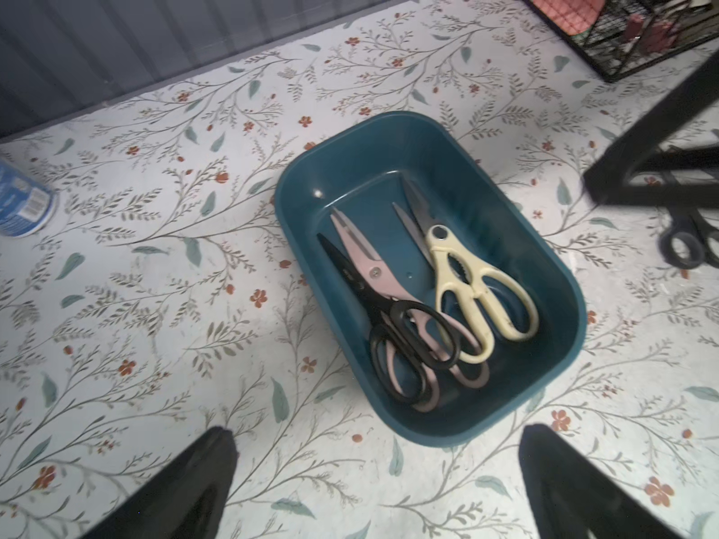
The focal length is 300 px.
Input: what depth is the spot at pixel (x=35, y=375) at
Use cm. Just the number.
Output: 29.1
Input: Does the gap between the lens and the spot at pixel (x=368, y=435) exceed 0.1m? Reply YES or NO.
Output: YES
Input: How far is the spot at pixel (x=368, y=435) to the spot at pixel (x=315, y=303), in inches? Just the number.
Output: 4.6
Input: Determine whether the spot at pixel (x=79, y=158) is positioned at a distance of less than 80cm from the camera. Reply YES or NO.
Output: YES
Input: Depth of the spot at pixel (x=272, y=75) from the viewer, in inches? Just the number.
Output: 16.1
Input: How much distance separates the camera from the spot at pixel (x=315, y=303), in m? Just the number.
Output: 0.288
